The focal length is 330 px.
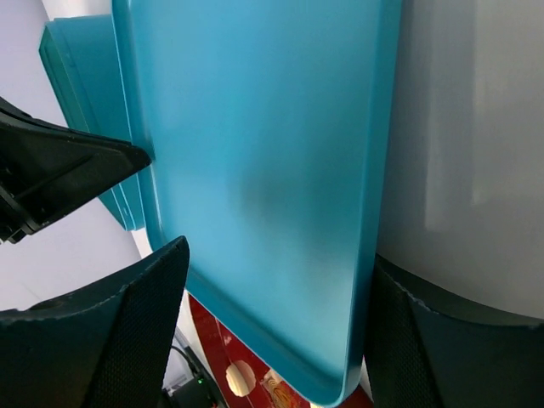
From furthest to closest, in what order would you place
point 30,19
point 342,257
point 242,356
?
point 30,19, point 242,356, point 342,257

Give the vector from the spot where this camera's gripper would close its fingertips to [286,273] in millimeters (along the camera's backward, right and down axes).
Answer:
(-2, 9, 14)

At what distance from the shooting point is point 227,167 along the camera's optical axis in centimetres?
16.7

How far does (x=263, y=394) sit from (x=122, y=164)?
27.6 cm

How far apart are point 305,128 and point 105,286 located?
3.21 inches

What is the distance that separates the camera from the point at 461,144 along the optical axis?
9.4cm

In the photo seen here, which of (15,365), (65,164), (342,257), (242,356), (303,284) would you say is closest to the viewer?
(15,365)

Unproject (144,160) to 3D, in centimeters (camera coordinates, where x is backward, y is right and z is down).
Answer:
(-22.8, -8.8, -3.0)

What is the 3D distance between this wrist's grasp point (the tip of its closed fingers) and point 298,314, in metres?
0.04

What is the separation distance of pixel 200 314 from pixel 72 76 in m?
0.27

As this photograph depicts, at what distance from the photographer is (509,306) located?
10.0 centimetres

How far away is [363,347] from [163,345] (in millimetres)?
70

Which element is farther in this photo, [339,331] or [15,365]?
[339,331]

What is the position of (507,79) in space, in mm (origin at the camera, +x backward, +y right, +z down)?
(-80, 57, -30)

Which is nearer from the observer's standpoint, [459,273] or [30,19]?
[459,273]

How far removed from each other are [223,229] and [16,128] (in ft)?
0.45

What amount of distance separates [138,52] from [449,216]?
0.20 metres

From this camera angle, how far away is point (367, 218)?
0.10m

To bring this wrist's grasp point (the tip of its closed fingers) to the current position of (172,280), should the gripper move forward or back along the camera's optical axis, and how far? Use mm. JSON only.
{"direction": "back", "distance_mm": 27}

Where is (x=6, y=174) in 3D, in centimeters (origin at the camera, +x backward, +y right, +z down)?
(-19.8, -16.1, -1.7)

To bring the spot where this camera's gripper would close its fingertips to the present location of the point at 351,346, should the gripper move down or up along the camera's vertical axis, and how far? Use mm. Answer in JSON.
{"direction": "down", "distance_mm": 32}

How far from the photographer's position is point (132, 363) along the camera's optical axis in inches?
3.49

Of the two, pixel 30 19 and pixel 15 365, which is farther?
pixel 30 19

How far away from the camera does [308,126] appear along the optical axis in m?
0.12

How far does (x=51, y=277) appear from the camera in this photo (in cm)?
71.2

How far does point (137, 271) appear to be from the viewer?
0.327ft

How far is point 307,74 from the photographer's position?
4.48 inches
